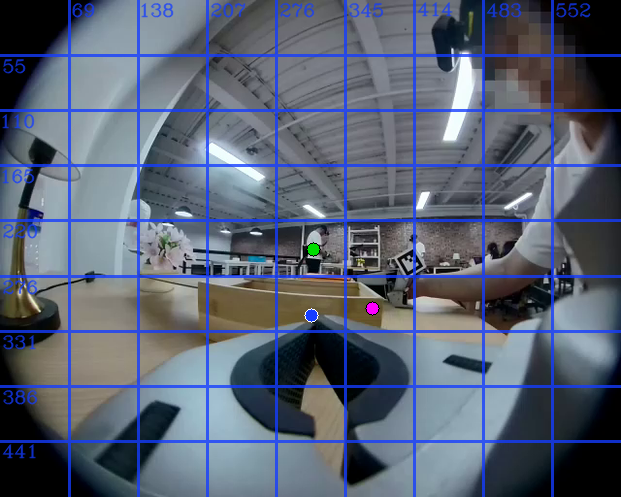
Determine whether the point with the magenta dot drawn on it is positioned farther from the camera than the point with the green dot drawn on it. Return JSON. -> {"value": false}
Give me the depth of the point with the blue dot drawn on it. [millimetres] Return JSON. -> {"value_mm": 166}
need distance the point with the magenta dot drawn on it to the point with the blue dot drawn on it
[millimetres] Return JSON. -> {"value_mm": 72}
